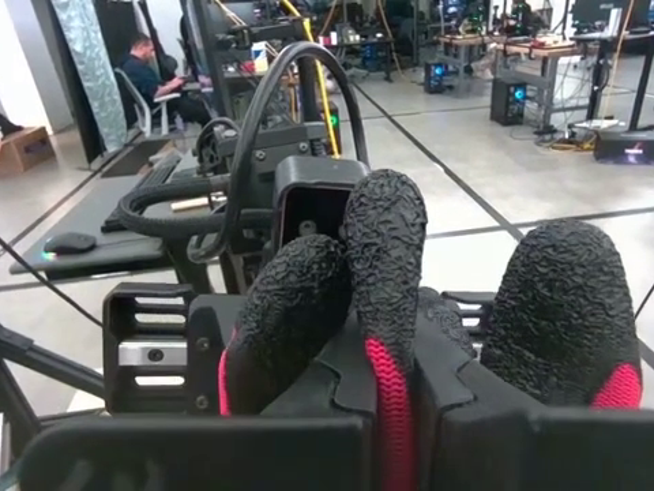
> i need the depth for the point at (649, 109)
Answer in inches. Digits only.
193.3
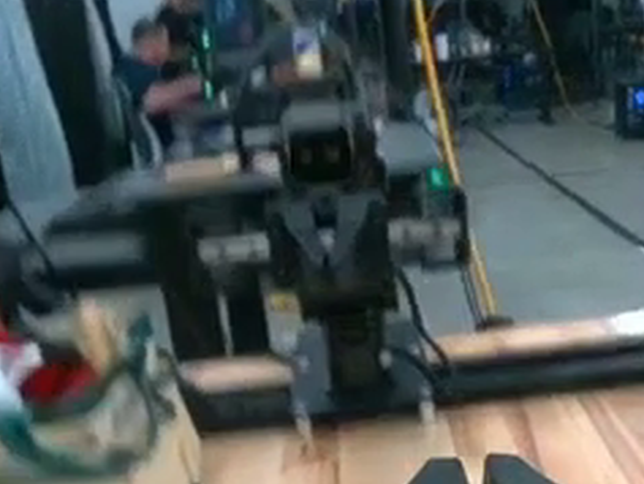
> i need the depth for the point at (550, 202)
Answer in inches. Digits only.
209.5
